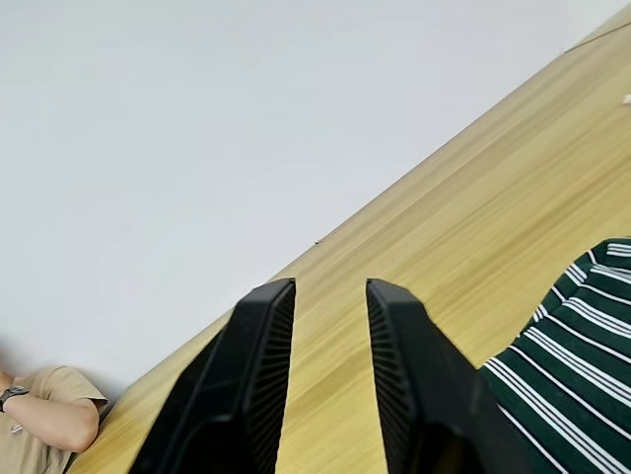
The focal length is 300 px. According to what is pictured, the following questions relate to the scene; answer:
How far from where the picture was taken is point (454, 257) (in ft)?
1.171

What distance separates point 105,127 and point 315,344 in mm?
603

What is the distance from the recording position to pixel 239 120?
65.1 centimetres

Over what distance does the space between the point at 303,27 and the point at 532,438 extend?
0.739 meters

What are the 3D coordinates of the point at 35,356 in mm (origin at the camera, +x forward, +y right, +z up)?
(716, -692, -243)

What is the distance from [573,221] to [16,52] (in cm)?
91.8

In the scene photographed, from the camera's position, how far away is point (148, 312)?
28.83 inches

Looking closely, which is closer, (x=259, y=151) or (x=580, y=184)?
(x=580, y=184)

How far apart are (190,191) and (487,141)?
0.631 metres

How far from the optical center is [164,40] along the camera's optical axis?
22.53 inches

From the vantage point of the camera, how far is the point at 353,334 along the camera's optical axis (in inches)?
13.86

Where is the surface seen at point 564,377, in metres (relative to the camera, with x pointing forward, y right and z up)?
(0.185, 0.152, -0.076)

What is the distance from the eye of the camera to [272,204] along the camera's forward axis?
0.716m

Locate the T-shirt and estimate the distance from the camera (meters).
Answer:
[571, 345], 0.198 meters

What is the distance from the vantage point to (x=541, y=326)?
222 mm

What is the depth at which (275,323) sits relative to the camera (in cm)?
7.1

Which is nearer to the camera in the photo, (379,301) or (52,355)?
(379,301)

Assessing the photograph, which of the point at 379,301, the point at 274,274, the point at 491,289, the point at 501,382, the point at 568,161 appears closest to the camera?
the point at 379,301
